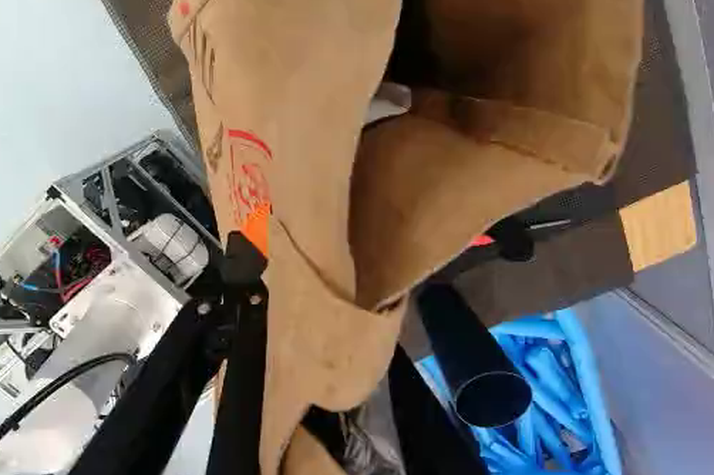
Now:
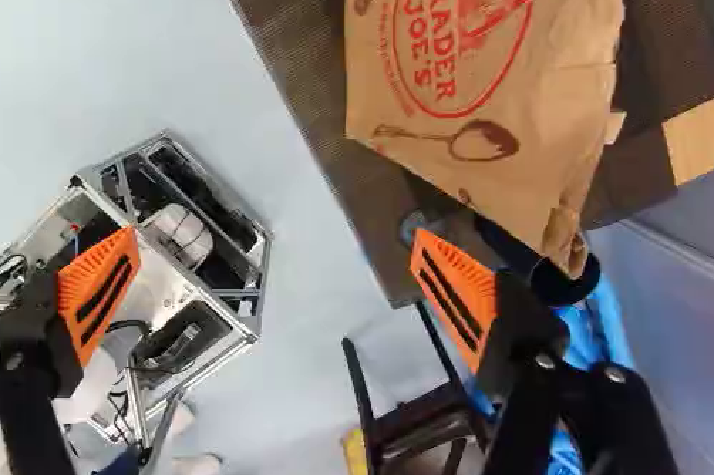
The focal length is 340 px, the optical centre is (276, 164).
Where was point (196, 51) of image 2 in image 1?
hidden
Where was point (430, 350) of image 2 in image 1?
hidden
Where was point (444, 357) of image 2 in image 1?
hidden
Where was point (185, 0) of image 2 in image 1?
hidden
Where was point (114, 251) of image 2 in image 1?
moved
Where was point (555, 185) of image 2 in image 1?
hidden
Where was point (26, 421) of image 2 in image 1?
on the gripper
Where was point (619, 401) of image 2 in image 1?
on the gripper
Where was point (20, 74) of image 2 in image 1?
out of view
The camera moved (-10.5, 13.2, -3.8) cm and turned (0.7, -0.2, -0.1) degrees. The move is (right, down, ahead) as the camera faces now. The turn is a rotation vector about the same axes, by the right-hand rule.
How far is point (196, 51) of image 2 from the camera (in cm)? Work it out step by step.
Match in image 1: hidden, so can't triangulate
Estimated depth ≈ 113.0 cm
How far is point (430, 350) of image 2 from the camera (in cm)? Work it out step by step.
Match in image 1: hidden, so can't triangulate
Estimated depth ≈ 142.8 cm
